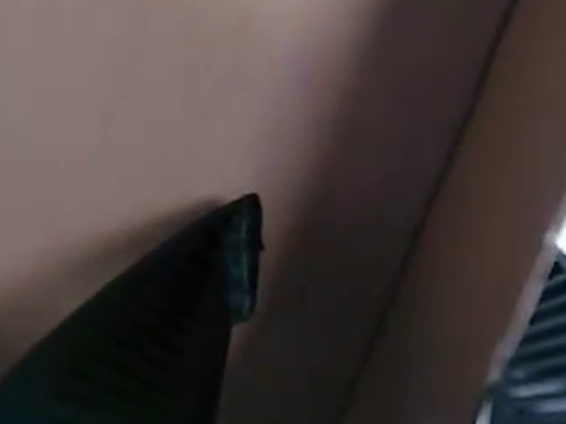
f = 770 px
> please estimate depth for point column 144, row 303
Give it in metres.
About 0.112 metres
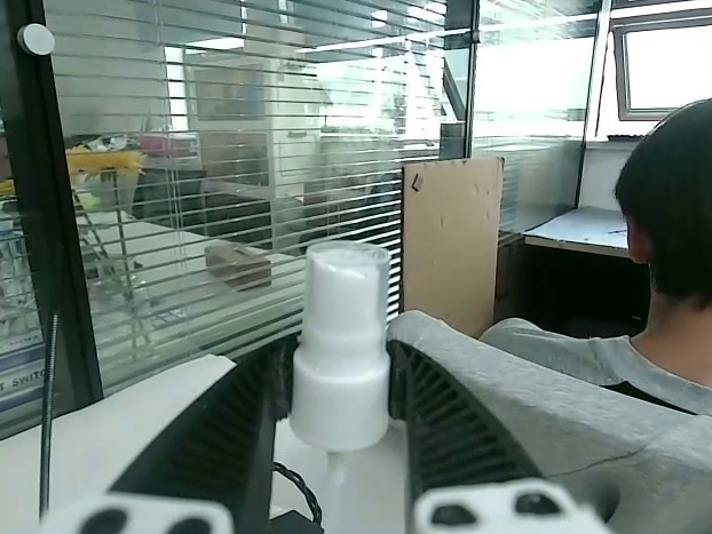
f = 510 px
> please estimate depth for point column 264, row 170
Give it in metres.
About 0.799 metres
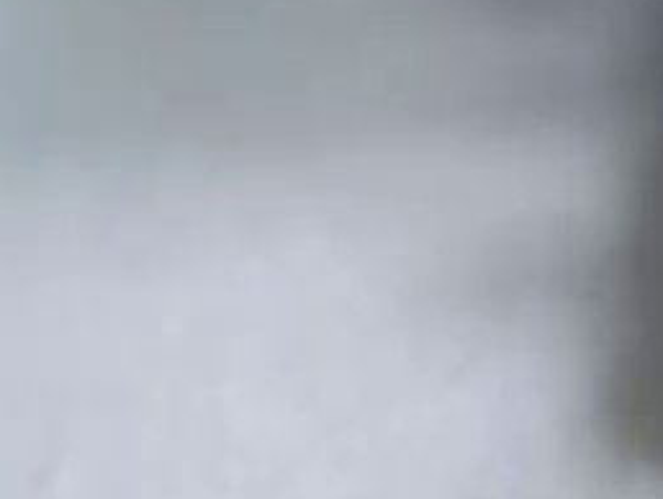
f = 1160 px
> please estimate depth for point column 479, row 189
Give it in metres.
About 0.285 metres
